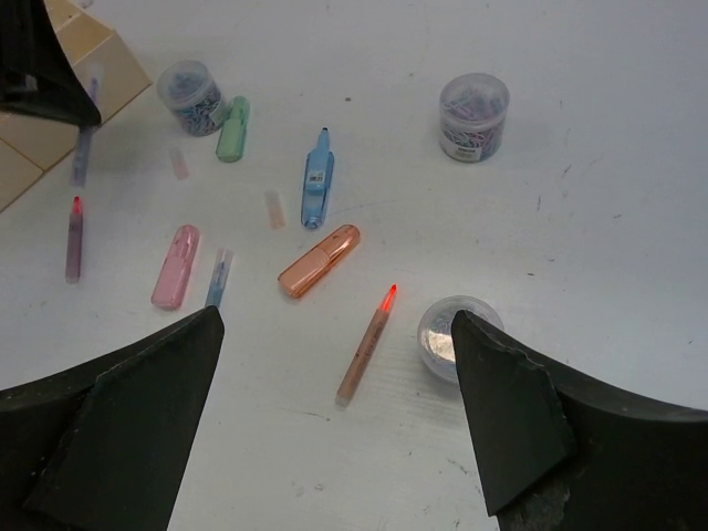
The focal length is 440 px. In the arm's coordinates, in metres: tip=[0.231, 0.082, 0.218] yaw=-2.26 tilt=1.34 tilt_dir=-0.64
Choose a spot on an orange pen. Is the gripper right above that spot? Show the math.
Orange pen: pixel (367, 346)
Spot straight below the gripper: (394, 407)
Offset right in the image: about -0.020 m
Offset up in the image: about 0.047 m
Image right, in the arm's axes = (cos(yaw), sin(yaw)) = (cos(-2.26), sin(-2.26)) = (-0.636, -0.772)
Image up, in the arm's axes = (-sin(yaw), cos(yaw)) = (0.772, -0.636)
Move = offset right * image right + offset up * image up = -0.020 * (-0.636, -0.772) + 0.047 * (0.772, -0.636) = (0.049, -0.014) m
Target = tip + move = (0.231, 0.082) + (0.049, -0.014) = (0.280, 0.068) m
Length of the move = sqrt(0.049^2 + (-0.014)^2) = 0.051 m
Lined up (within 0.02 m)? 0.051 >= 0.02, so no
